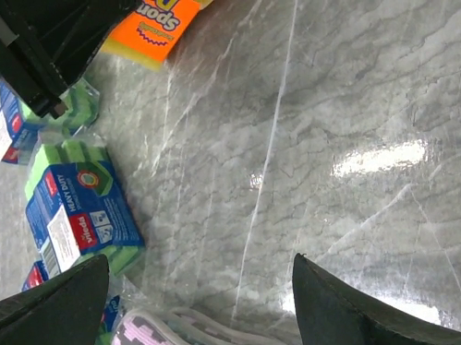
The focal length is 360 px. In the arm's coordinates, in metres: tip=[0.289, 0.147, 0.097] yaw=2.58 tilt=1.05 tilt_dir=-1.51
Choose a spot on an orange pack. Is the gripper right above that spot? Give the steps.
Orange pack: at (145, 37)
Going straight down, the gripper lands at: (311, 242)
Error right in the image ~ -0.100 m
Error up in the image ~ 0.131 m
Image right, in the arm's axes = (cos(yaw), sin(yaw)) = (cos(2.58), sin(2.58)) = (-0.846, 0.533)
Image up, in the arm's axes = (-sin(yaw), cos(yaw)) = (-0.533, -0.846)
Move = error right * image right + error up * image up = -0.100 * (-0.846, 0.533) + 0.131 * (-0.533, -0.846) = (0.015, -0.164) m
Goal = tip + move = (0.289, 0.147) + (0.015, -0.164) = (0.304, -0.017) m
Length of the move = sqrt(0.015**2 + (-0.164)**2) = 0.165 m
Lined up (within 0.02 m)? 0.165 >= 0.02, so no
